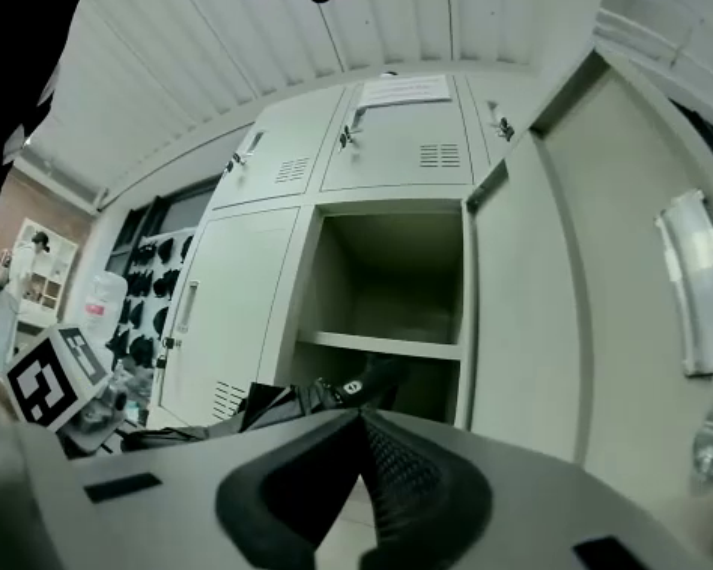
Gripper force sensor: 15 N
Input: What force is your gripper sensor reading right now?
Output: 15 N
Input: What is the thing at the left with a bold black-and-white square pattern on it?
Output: A box-shaped fiducial marker
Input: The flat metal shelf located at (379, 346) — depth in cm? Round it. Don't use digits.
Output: Thirty-two centimetres
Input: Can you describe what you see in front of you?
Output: A bank of pale metal lockers with one door open on an empty upper compartment and a dark item below, with my black gripper fingers in front, a patterned marker cube and rows of dark caps to the left, and a person in the background.
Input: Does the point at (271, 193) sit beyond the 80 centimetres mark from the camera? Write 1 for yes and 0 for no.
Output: 0
